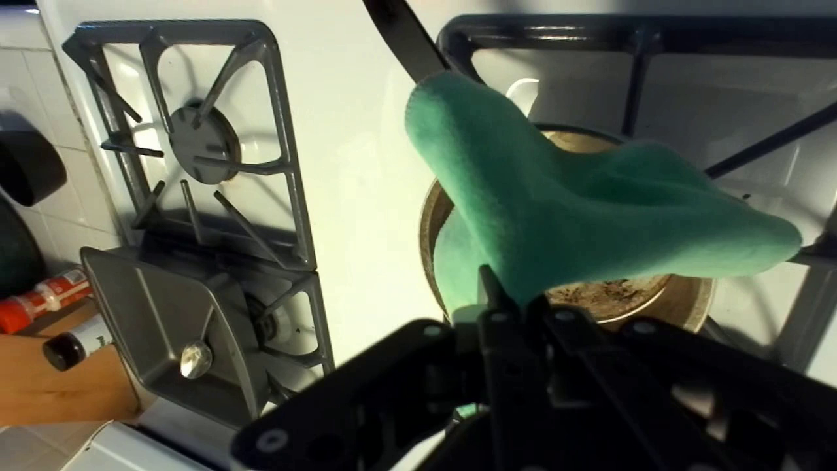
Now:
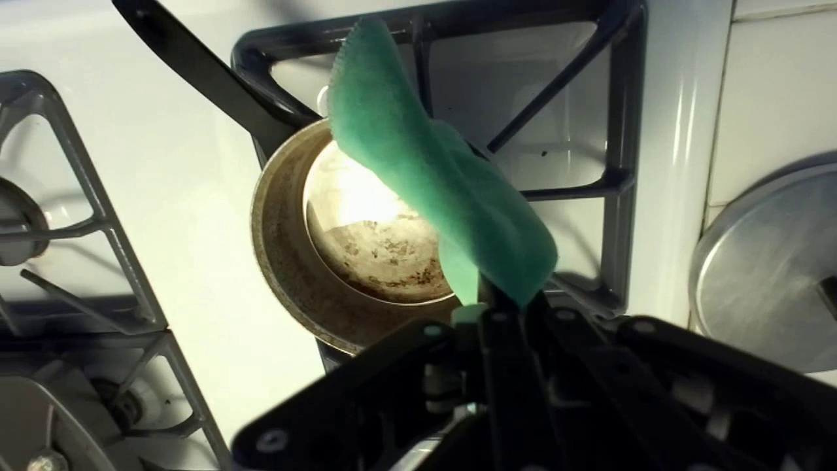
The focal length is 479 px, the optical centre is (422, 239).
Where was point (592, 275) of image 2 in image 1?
[764, 339]
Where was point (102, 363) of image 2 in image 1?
[256, 283]
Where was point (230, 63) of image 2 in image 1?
[438, 45]
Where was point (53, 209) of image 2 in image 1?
[248, 142]
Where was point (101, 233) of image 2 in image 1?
[282, 175]
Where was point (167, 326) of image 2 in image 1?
[316, 268]
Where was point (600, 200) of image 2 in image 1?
[803, 268]
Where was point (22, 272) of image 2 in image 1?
[215, 193]
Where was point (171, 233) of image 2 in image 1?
[339, 189]
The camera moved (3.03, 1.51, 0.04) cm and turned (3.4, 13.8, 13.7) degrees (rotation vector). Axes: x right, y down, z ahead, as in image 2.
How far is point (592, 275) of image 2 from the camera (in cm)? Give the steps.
Match in image 1: (764, 339)
Lens distortion: small
Corrected for the turn = (764, 339) rotated by (-3.4, -13.8, -13.7) degrees = (630, 292)
Parallax in x = 630 - 592 = 38 px
Pixels from centre = 630 - 422 = 208 px
Depth = (focal length * move right - pixels from centre * move ahead) / parallax = (479 * 3.03 - 208 * 0.04) / 38 = (1451.37 - 8.32) / 38 = 1443.05 / 38 = 38.0 cm
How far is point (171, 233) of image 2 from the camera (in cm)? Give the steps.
Match in image 1: (339, 189)
Lens distortion: small
Corrected for the turn = (339, 189) rotated by (-3.4, -13.8, -13.7) degrees = (207, 252)
Parallax in x = 207 - 171 = 36 px
Pixels from centre = 207 - 422 = -215 px
Depth = (focal length * move right - pixels from centre * move ahead) / parallax = (479 * 3.03 - (-215) * 0.04) / 36 = (1451.37 - (-8.6)) / 36 = 1459.97 / 36 = 40.6 cm
